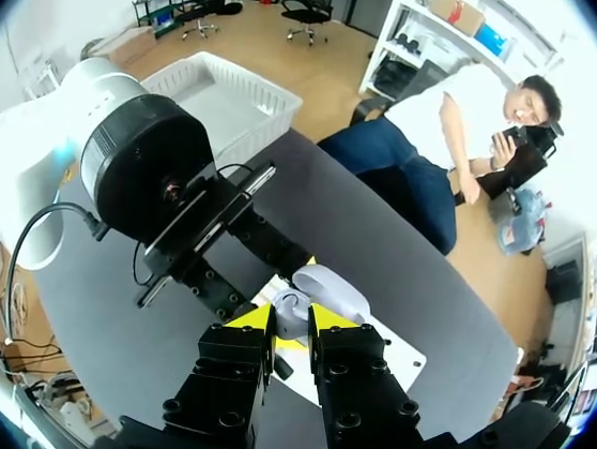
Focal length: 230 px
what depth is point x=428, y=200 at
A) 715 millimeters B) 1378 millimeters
A)
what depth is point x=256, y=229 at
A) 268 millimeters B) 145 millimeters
B)
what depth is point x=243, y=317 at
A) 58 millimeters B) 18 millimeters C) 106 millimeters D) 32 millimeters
C)
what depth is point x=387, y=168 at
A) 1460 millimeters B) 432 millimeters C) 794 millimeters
C)
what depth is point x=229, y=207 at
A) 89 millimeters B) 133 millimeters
B)
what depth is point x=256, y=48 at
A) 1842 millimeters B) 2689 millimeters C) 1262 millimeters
A)
